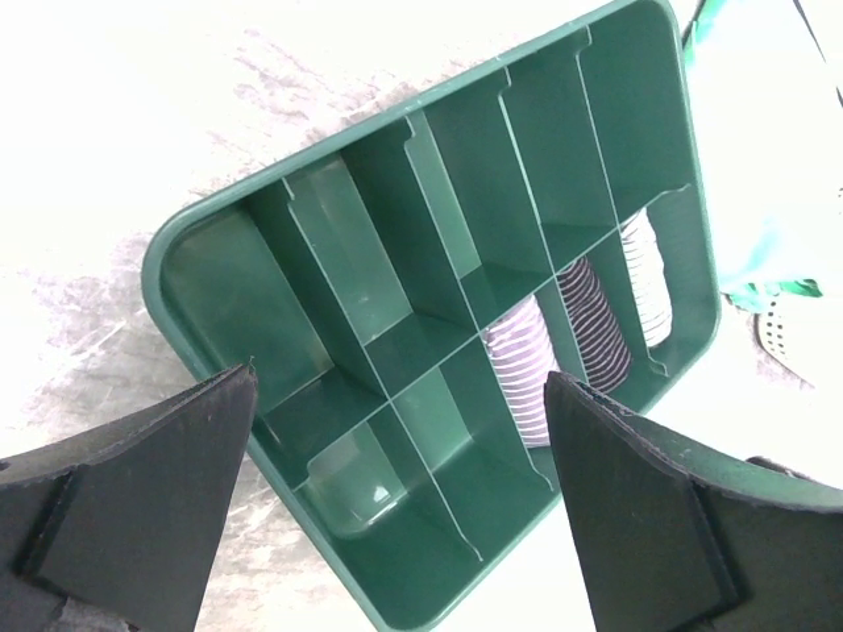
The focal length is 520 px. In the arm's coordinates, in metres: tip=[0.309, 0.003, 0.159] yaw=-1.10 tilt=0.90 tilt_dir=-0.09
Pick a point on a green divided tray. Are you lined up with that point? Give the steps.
Green divided tray: pixel (352, 269)
Where the gripper would land if lowered vertically: (254, 314)
Gap right in the image ≈ 0.057 m
Gap up in the image ≈ 0.023 m
Image right, in the arm's axes = (cos(yaw), sin(yaw)) = (cos(-1.10), sin(-1.10)) = (0.454, -0.891)
Image up, in the arm's axes = (-sin(yaw), cos(yaw)) = (0.891, 0.454)
Move = gap right × image right + gap up × image up = 0.057 × (0.454, -0.891) + 0.023 × (0.891, 0.454) = (0.046, -0.040) m
Target = tip + move = (0.309, 0.003) + (0.046, -0.040) = (0.355, -0.037) m
Length of the move = √(0.046² + (-0.040)²) = 0.061 m
Lined up (within 0.02 m)? 0.061 ≥ 0.02, so no
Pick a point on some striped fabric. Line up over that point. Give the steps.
Striped fabric: pixel (519, 348)
Where the gripper would land if lowered vertically: (254, 314)
Gap right in the image ≈ 0.130 m
Gap up in the image ≈ -0.020 m
Image right, in the arm's axes = (cos(yaw), sin(yaw)) = (cos(-1.10), sin(-1.10)) = (0.454, -0.891)
Image up, in the arm's axes = (-sin(yaw), cos(yaw)) = (0.891, 0.454)
Move = gap right × image right + gap up × image up = 0.130 × (0.454, -0.891) + (-0.020) × (0.891, 0.454) = (0.041, -0.125) m
Target = tip + move = (0.309, 0.003) + (0.041, -0.125) = (0.350, -0.122) m
Length of the move = √(0.041² + (-0.125)²) = 0.132 m
Lined up before the move (within 0.02 m)? 0.132 ≥ 0.02, so no
